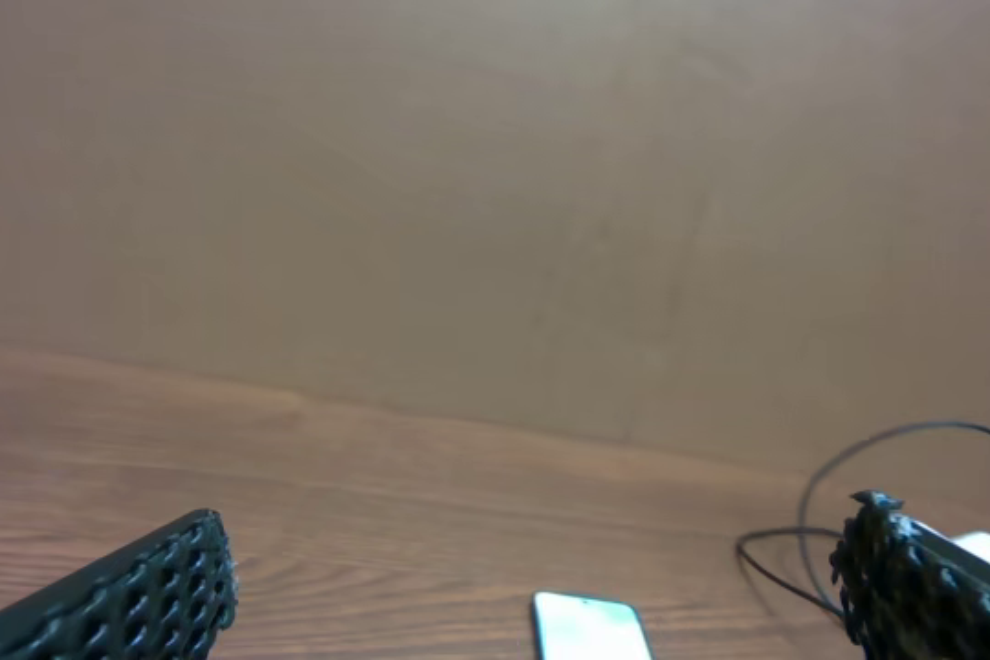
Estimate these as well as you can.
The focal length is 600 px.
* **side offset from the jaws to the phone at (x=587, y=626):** Right: 5 centimetres
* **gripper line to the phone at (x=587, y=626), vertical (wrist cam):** Down: 28 centimetres
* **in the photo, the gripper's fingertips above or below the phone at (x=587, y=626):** Above
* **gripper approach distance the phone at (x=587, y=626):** 20 centimetres
